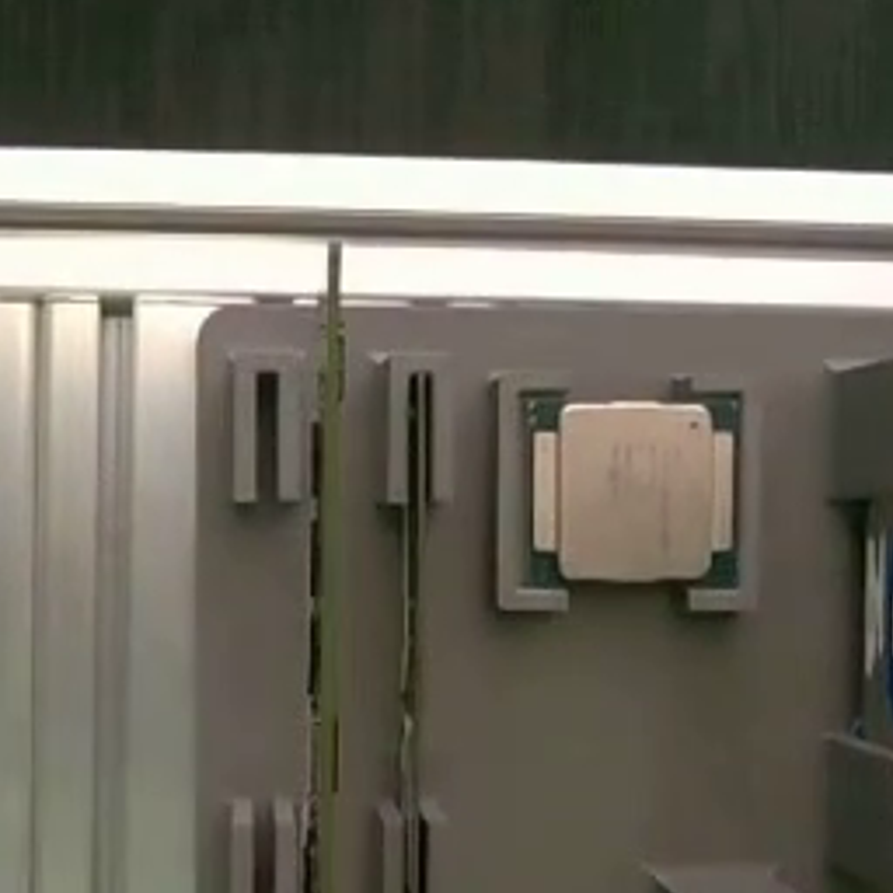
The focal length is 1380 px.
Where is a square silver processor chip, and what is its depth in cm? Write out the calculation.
Location: (633, 479)
Edges: (636, 402), (636, 580)
Span in pixels = 580 - 402 = 178 px
Real span ≈ 4.3 cm
Distance from the camera = focal length × real span / span in pixels = 1380 × 4.3 / 178 = 33.3 cm
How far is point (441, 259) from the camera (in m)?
0.352
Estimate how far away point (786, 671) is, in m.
0.348
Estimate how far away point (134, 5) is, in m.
1.183
